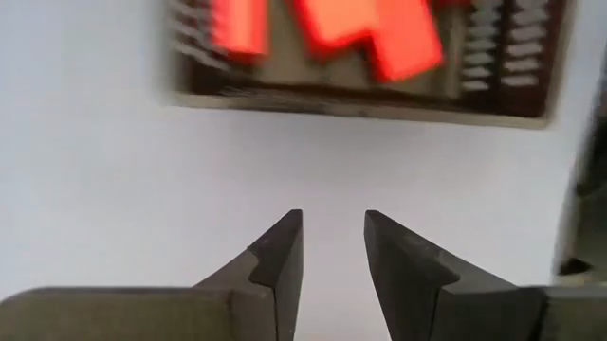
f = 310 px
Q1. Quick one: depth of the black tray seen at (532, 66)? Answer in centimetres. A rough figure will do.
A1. About 13 cm.

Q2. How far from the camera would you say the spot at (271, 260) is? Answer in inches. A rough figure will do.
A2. About 3 in.

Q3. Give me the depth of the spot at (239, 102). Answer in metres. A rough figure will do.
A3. About 0.11 m.

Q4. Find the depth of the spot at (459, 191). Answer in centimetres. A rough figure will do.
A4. About 19 cm.

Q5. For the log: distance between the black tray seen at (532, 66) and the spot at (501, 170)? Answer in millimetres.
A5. About 80 mm.

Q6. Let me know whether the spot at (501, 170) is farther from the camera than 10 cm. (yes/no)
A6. Yes.

